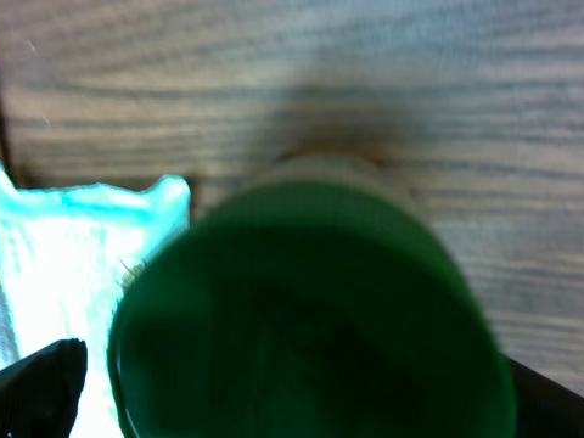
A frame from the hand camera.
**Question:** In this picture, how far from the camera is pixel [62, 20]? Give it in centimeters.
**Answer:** 13.7 centimetres

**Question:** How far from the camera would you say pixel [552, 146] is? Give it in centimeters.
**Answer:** 12.4 centimetres

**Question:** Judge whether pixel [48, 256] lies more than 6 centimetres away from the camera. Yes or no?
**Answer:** yes

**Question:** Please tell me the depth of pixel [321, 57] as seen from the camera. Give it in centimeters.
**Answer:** 12.7 centimetres

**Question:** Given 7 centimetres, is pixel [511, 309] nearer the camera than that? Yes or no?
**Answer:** no

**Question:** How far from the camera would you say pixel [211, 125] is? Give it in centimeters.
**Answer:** 13.8 centimetres

